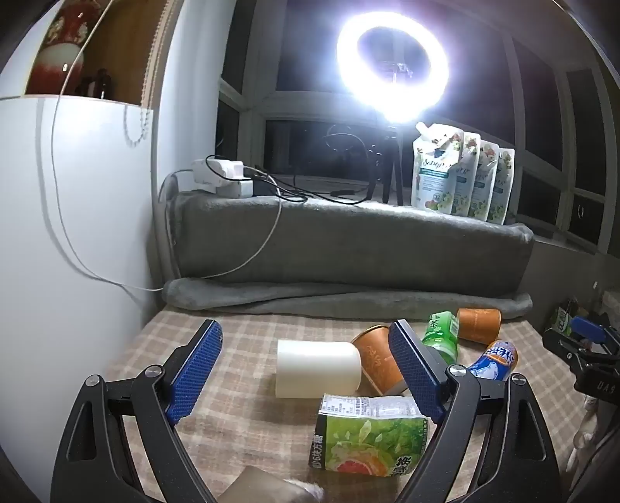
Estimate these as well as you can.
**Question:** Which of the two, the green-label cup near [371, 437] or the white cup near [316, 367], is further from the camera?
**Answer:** the white cup

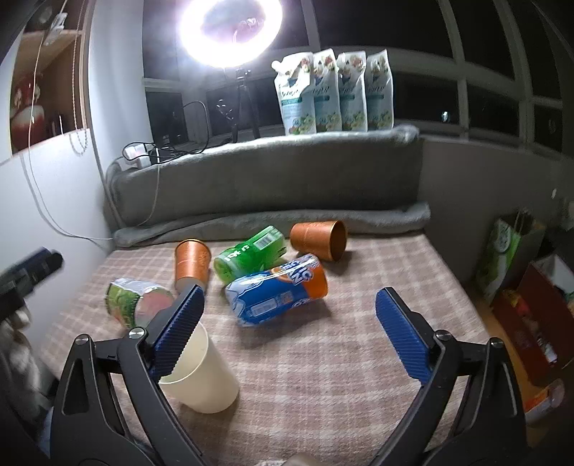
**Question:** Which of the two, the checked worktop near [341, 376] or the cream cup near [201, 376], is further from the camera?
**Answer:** the checked worktop

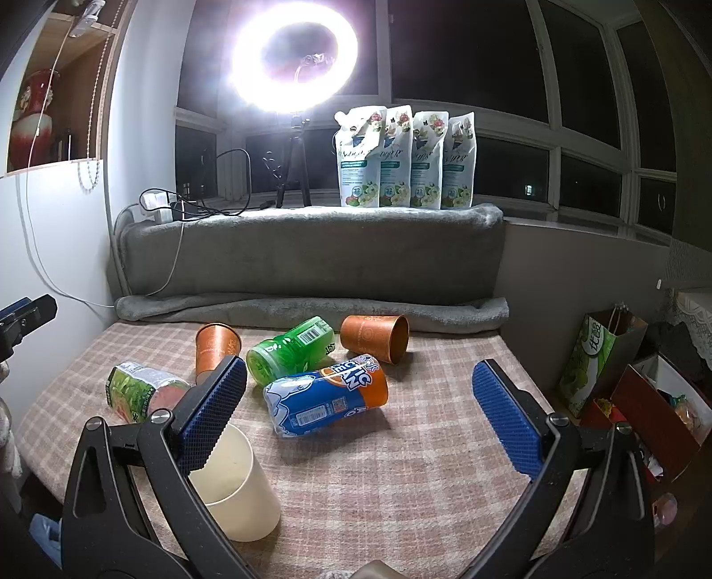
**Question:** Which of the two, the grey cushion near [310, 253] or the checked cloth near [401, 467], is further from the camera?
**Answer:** the grey cushion

